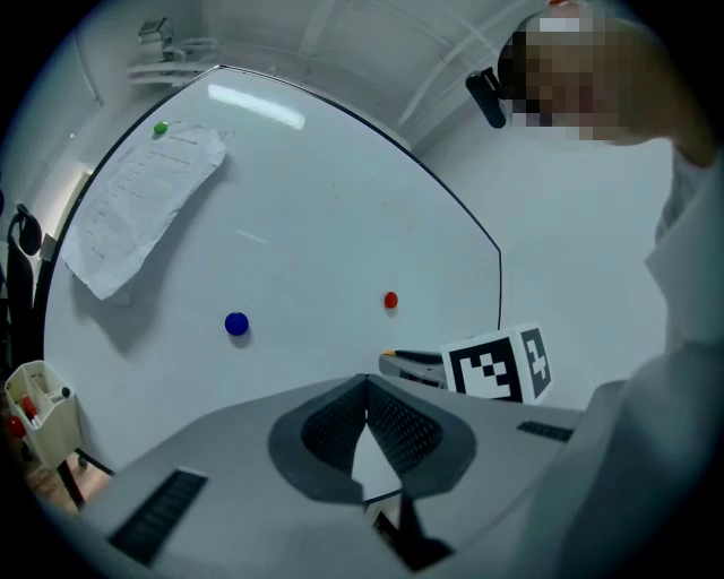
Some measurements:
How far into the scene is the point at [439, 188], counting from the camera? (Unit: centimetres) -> The point at [439, 188] sits about 44.9 centimetres away.
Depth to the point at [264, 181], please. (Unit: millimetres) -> 216 millimetres or so.
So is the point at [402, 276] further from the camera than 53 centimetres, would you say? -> No.
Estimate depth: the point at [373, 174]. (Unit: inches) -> Looks like 12.7 inches.
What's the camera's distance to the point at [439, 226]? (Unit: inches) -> Somewhere near 16.4 inches.
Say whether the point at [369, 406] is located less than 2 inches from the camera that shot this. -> No.
